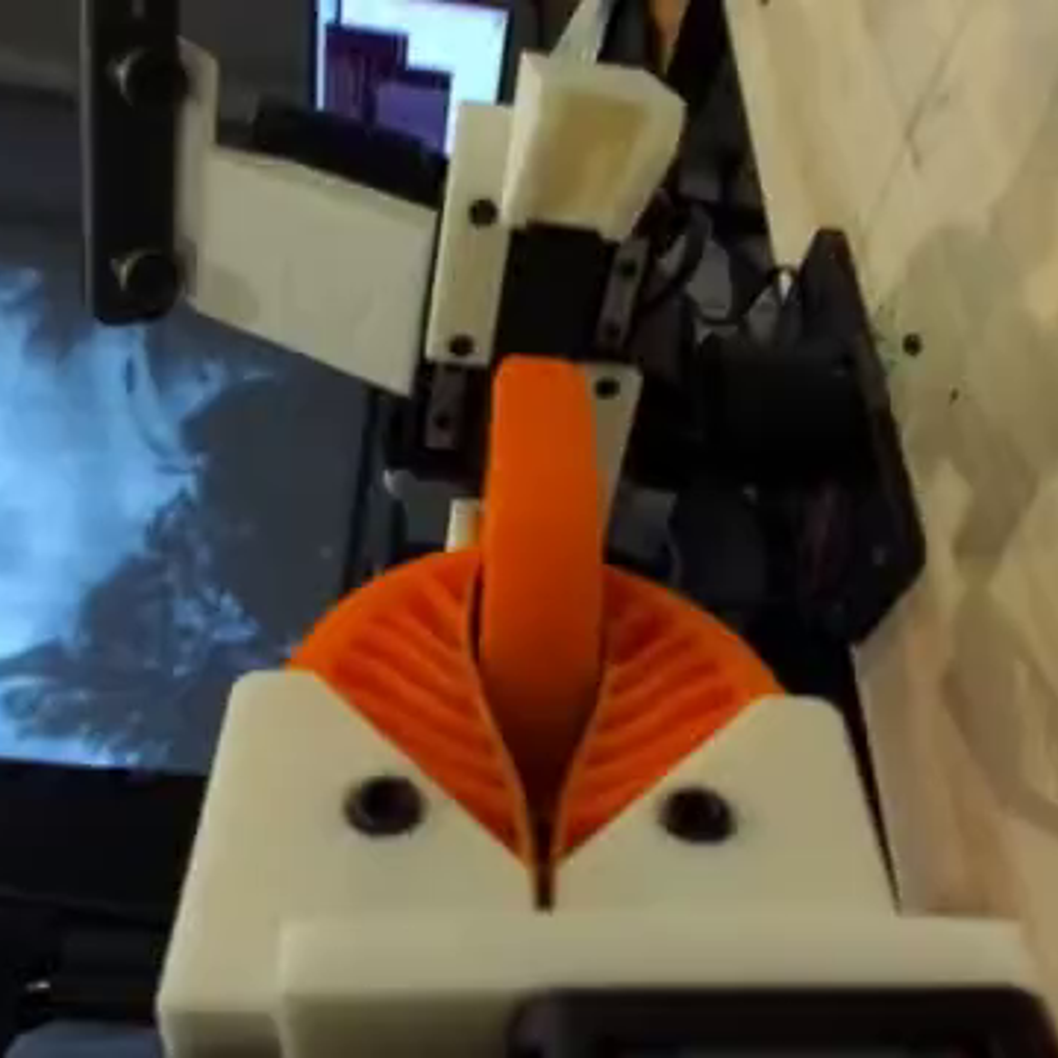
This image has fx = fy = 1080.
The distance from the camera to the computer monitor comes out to 74 inches.
